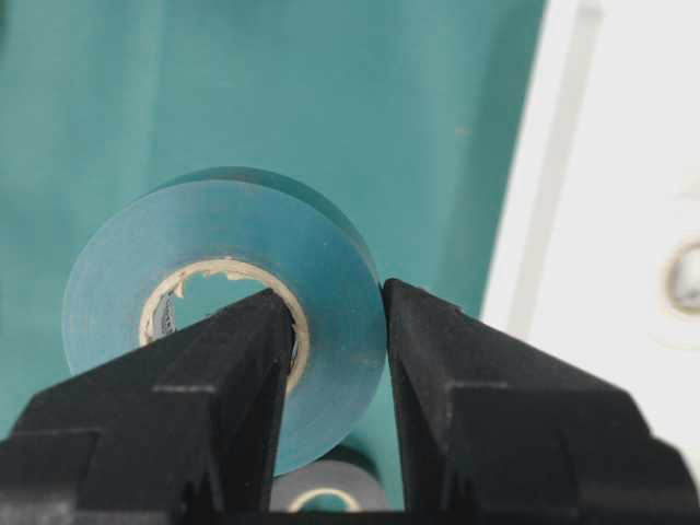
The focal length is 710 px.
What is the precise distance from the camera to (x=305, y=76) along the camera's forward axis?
0.316 m

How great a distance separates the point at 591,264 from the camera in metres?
0.354

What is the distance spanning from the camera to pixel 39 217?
1.047ft

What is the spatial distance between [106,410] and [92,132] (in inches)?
10.07

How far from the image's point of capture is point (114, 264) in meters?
0.142

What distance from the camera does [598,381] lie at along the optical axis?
0.090 m

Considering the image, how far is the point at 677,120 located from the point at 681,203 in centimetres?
4.1

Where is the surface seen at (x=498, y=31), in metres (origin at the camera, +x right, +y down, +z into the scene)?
(0.069, -0.109, 0.320)

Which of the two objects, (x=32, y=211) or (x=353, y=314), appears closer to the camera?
(x=353, y=314)

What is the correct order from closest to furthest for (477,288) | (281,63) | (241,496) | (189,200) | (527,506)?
(527,506)
(241,496)
(189,200)
(281,63)
(477,288)

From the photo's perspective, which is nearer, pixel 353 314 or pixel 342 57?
pixel 353 314

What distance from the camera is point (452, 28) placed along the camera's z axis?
0.317 meters

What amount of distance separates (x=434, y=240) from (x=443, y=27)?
0.319 ft

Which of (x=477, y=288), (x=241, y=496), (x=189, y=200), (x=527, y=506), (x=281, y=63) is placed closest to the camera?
(x=527, y=506)

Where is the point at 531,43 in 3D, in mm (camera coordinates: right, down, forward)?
(84, -104, 322)

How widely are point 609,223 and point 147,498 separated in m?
0.316

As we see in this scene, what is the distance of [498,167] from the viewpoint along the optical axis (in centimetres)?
33.6

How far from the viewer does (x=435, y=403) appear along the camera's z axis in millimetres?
101

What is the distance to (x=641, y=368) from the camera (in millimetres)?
372

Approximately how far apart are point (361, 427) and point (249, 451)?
0.248 m

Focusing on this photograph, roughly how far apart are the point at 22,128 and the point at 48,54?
3.4 centimetres

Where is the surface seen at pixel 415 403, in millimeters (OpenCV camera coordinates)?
(12, 23, 125)
